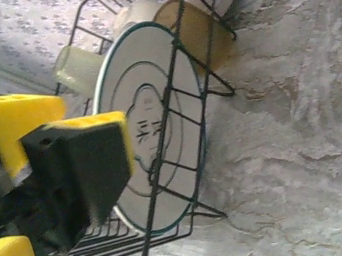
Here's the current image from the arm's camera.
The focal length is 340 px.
How far back from the lens is the dark stamp at pixel (148, 129)?
34.0 cm
Is the dark stamp at pixel (148, 129) located at the right of the gripper, in this picture?
no
